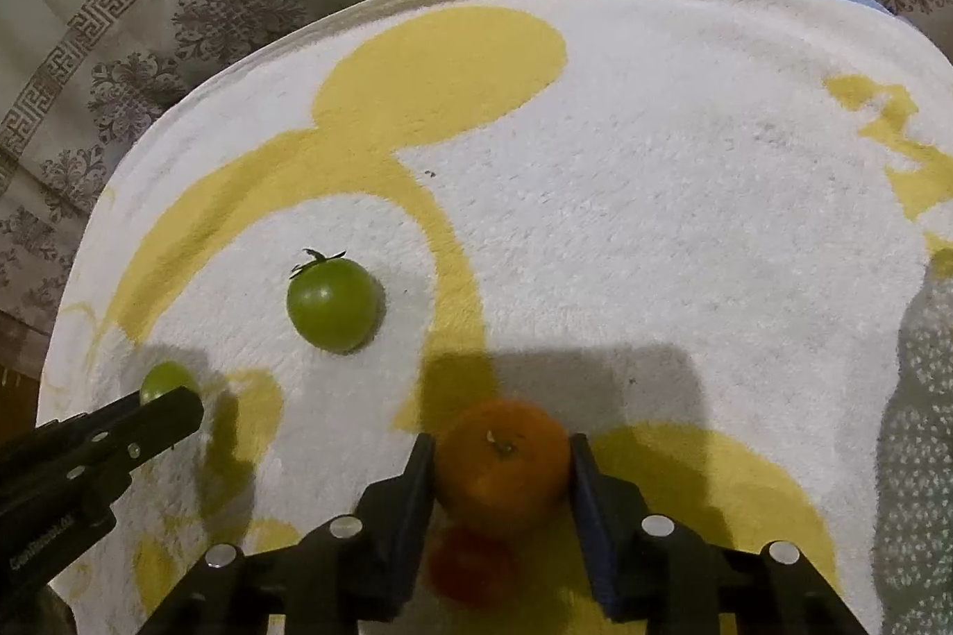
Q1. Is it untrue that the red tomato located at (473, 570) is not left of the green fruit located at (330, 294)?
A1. no

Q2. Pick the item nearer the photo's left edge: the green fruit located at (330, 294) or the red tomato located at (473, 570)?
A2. the green fruit

